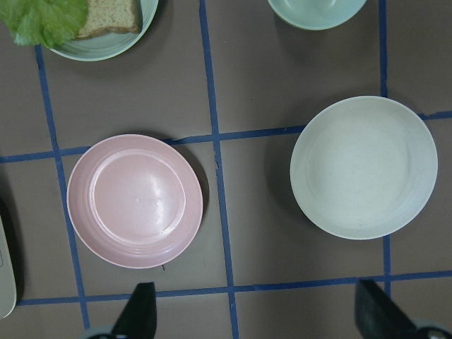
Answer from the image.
(1) How far forward of the tool tip is the pale pink plate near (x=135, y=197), along the tool axis?
A) 34.6 cm
B) 19.4 cm
Solution: A
(2) Estimate the left/right move needed to align the gripper with the pale pink plate.
A) left 15.5 cm
B) right 15.5 cm
Solution: A
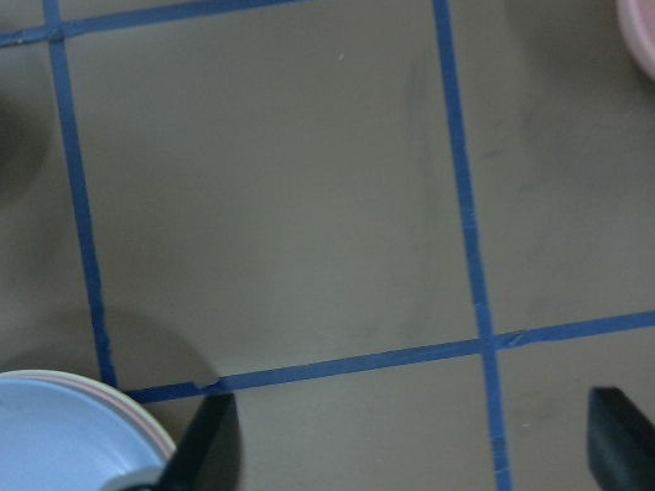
(3) How far forward of the tool tip is the light blue plate near (x=40, y=435), along the tool axis?
A) 36.2 cm
B) 19.4 cm
Solution: B
(4) Estimate the left/right move needed to align the gripper with the light blue plate near (x=40, y=435).
A) right 22.1 cm
B) left 22.1 cm
Solution: B
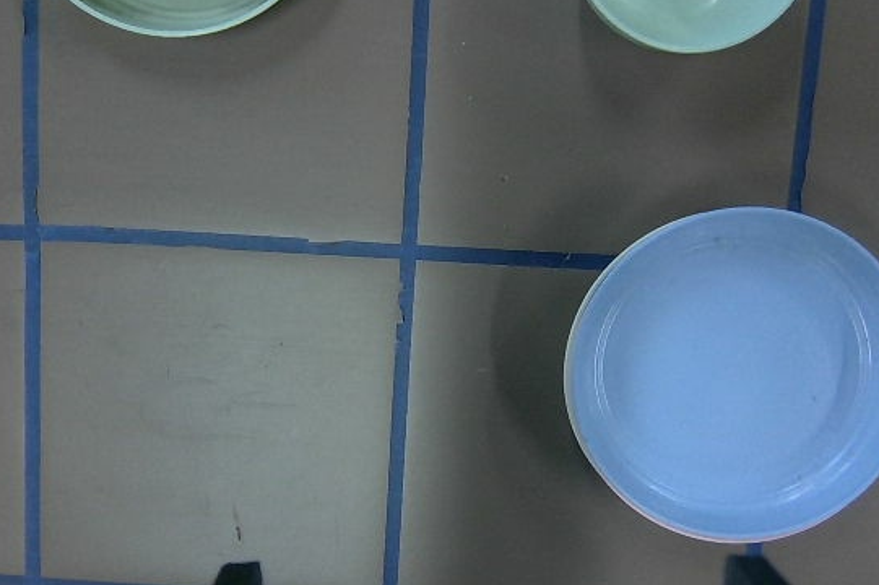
(5) How far forward of the tool tip is the light blue plate near (x=741, y=379), along the tool axis?
A) 15.4 cm
B) 32.2 cm
C) 141.3 cm
D) 67.4 cm
Solution: B
(6) Estimate the left/right move needed to align the gripper with the light blue plate near (x=741, y=379).
A) right 18.8 cm
B) left 18.8 cm
Solution: A
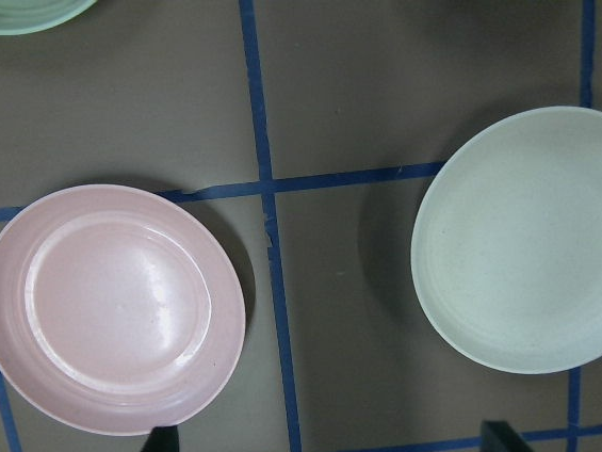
(7) How far forward of the tool tip is the pale pink plate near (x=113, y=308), along the tool axis?
A) 45.6 cm
B) 29.3 cm
C) 18.9 cm
Solution: C
(8) Estimate the left/right move needed to align the gripper with the pale pink plate.
A) right 13.6 cm
B) left 13.6 cm
Solution: B
